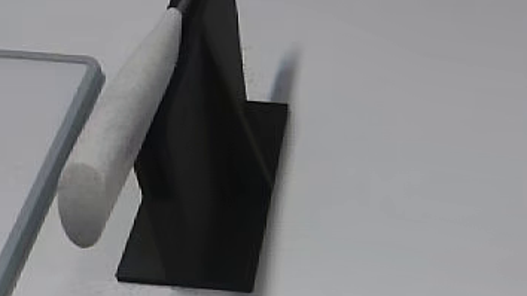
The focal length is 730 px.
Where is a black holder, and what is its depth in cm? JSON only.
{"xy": [206, 146], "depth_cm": 40.3}
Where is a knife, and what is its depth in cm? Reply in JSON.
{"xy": [125, 124], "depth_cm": 29.2}
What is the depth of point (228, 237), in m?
0.439
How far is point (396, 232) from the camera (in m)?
0.450
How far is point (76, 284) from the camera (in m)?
0.421
